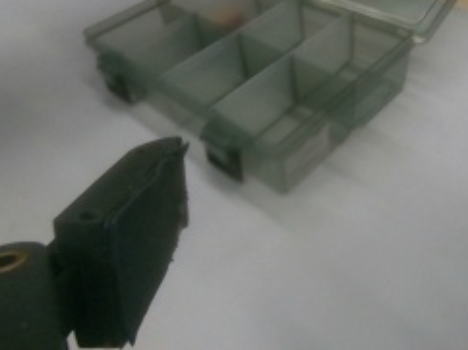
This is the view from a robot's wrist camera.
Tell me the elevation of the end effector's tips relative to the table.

10 centimeters

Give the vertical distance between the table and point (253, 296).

0 centimeters

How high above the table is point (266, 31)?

3 centimeters

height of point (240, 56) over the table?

3 centimeters

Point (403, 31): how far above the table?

5 centimeters

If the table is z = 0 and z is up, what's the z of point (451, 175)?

0 centimeters

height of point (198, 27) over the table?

3 centimeters

